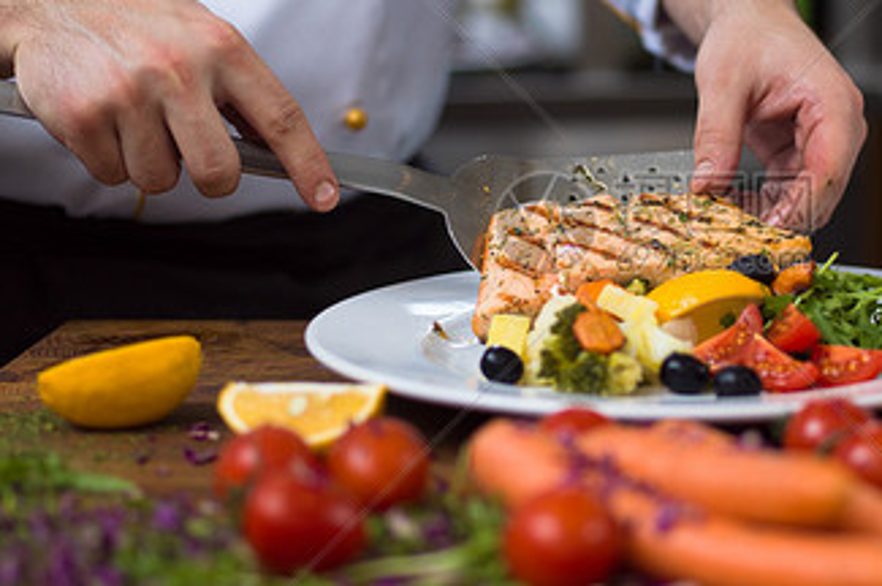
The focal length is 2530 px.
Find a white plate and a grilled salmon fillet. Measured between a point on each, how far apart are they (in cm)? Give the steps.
White plate: at (451, 356), depth ≈ 112.6 cm
Grilled salmon fillet: at (617, 245), depth ≈ 119.3 cm
Offset in the image plane ≈ 8.8 cm
Depth offset = 119.3 - 112.6 = 6.7 cm
Total distance = √(offset in the image plane² + depth offset²) = √(8.8² + 6.7²) = 11.1 cm
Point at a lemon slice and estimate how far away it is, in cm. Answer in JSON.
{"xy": [299, 408], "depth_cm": 101.4}
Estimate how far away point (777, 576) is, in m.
0.83
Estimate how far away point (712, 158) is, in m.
1.20
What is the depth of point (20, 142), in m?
1.29
